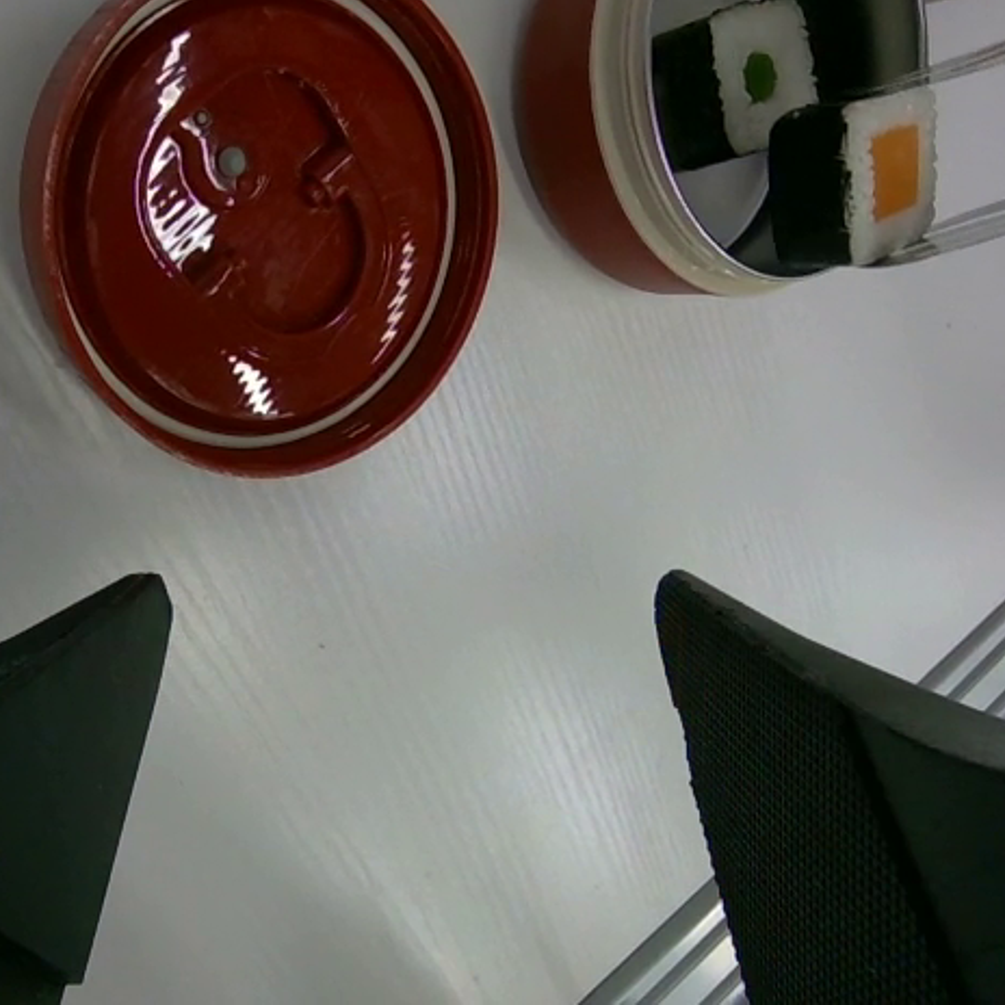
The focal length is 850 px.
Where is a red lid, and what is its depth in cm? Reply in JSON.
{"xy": [260, 191], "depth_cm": 19.4}
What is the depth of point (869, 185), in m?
0.208
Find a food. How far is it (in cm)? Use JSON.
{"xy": [731, 72], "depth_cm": 24.1}
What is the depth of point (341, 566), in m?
0.244
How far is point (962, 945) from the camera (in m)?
0.067
